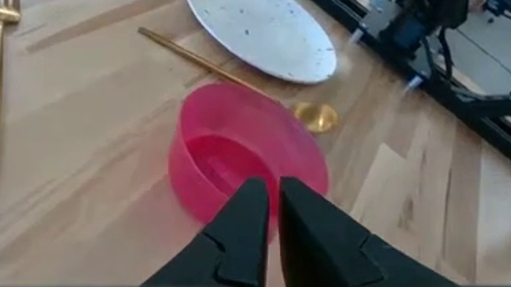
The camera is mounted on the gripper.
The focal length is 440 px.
Relative to the gripper, how far over to the left or right is the bowl at 243,152? Reply in plain English. Answer: Probably 0.3 inches left.
What advance is still needed to bring the fingertips level with the bowl at 243,152? Reply in plain English. Answer: About 9.6 inches, forward only.
